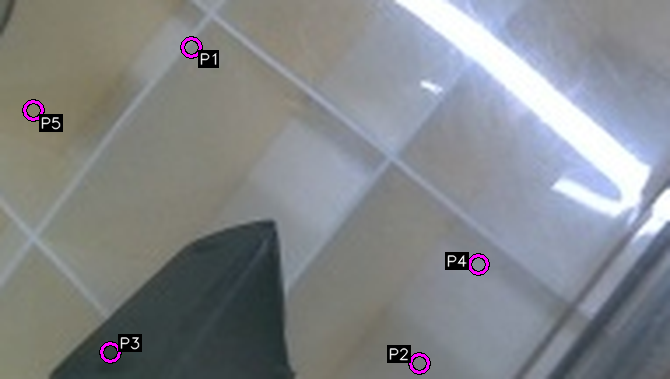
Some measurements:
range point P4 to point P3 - 0.125 m
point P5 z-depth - 0.235 m
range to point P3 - 0.073 m
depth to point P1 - 0.179 m
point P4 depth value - 0.185 m
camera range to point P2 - 0.186 m
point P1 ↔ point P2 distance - 0.090 m
